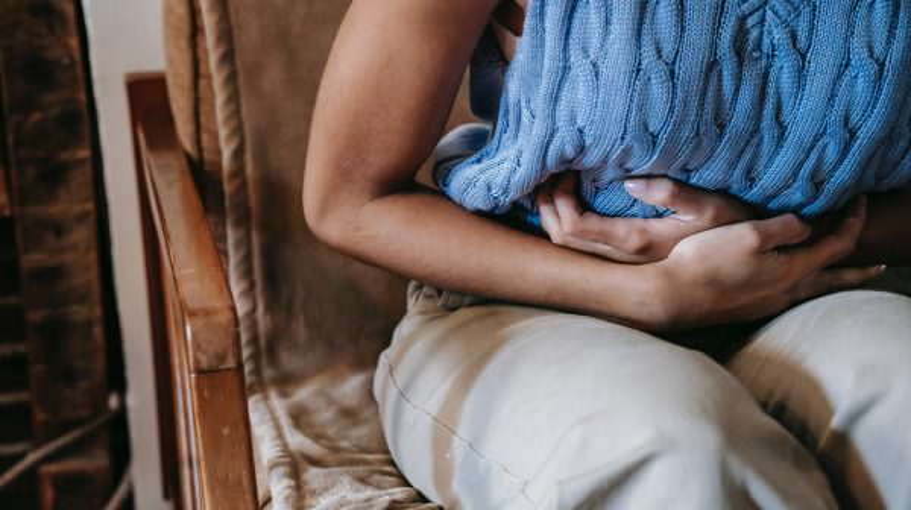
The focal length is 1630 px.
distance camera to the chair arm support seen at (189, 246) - 1.2m
